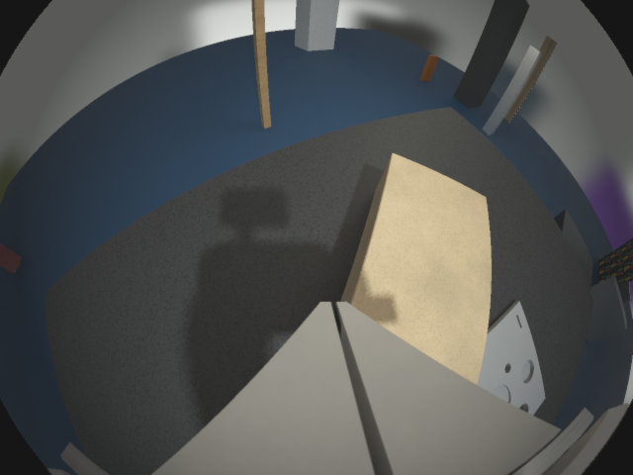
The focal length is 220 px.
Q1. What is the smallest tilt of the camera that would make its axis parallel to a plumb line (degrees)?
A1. 27°

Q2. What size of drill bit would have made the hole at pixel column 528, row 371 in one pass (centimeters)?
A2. 3.1 cm

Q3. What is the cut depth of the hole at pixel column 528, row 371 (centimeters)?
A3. 0.6 cm

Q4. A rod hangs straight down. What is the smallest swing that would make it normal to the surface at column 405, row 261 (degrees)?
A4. 0°

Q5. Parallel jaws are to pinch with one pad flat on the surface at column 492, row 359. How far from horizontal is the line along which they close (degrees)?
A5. 90°

